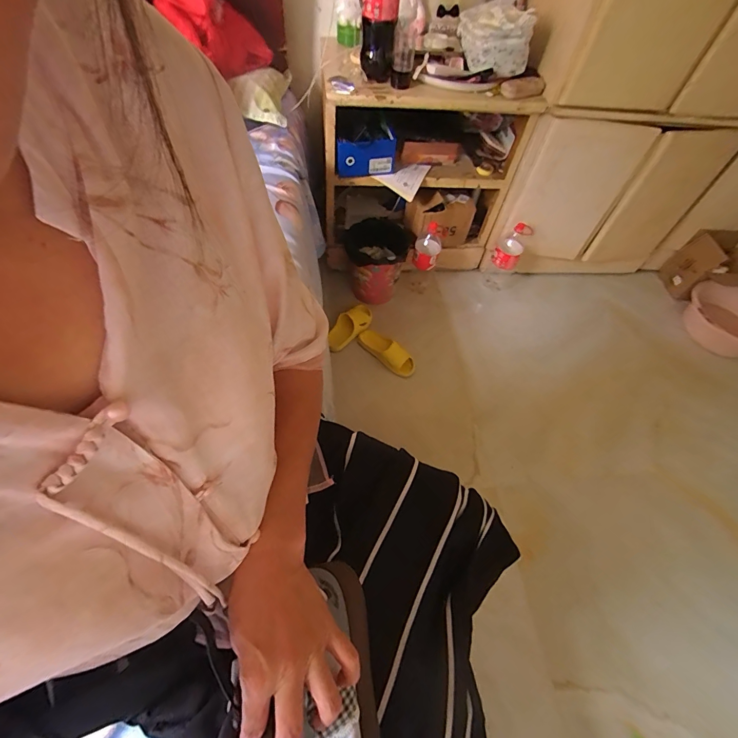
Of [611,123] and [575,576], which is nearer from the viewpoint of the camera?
[575,576]

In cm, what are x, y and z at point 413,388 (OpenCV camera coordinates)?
(17.3, 7.5, 143.4)

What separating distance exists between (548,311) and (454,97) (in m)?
0.947

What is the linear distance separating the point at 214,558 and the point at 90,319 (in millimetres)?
199

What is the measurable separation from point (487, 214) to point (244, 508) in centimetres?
152.0

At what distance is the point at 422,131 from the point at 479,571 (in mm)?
1330

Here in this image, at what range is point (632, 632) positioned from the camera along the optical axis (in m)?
0.986

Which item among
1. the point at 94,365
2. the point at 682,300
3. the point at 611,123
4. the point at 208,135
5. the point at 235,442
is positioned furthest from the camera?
the point at 682,300

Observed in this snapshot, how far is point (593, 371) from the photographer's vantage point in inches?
60.08

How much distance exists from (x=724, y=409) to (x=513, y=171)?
1201 mm

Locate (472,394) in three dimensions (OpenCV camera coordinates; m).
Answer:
(0.393, 0.099, 1.402)

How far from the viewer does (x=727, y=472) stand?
1281 millimetres

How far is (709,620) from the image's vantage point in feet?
3.328

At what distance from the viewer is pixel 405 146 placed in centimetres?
129.2

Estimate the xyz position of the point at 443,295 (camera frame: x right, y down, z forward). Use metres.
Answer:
(0.338, -0.331, 1.669)

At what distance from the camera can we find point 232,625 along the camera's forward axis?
0.987 feet

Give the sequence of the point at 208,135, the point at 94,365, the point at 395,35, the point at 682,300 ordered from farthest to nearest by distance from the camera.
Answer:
the point at 682,300 → the point at 395,35 → the point at 208,135 → the point at 94,365

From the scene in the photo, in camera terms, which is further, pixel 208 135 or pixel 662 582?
pixel 662 582

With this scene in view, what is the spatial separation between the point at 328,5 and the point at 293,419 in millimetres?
1414

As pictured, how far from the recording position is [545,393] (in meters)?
1.446

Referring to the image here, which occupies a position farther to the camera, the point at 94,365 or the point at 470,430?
the point at 470,430

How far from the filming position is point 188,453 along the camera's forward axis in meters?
0.241

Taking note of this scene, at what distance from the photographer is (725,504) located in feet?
4.014
